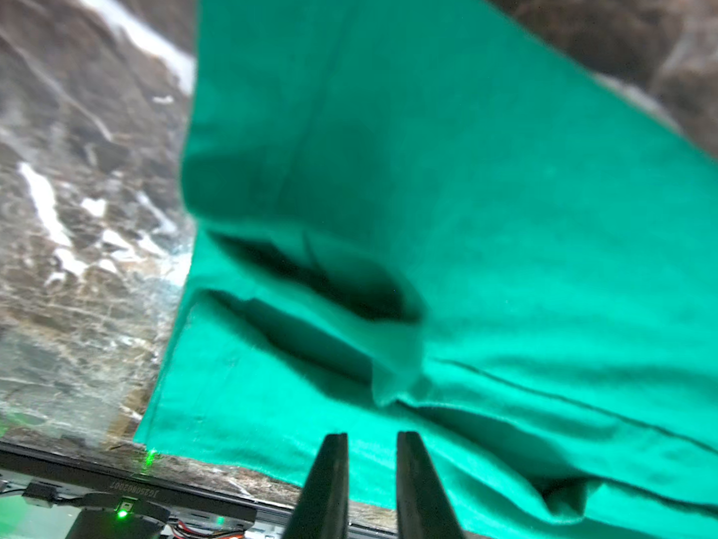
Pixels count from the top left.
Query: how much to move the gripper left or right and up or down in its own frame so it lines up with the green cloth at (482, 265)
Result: Right 30 millimeters and up 46 millimeters
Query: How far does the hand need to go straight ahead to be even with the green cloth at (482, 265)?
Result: 17 millimeters
